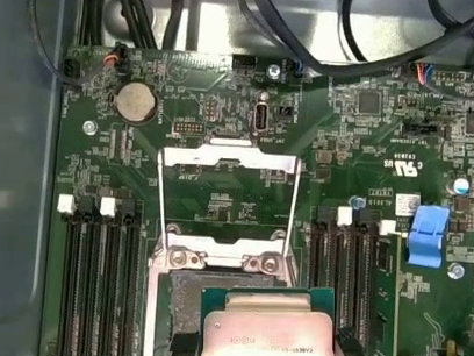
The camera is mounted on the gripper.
To reach the blue connector in this image, which way should the cpu cover at (229, 156) go vertically?
down
In this image, would the cpu cover at (229, 156) be right or left of the blue connector?
left
Is the blue connector wider than 4 cm in width?
nope
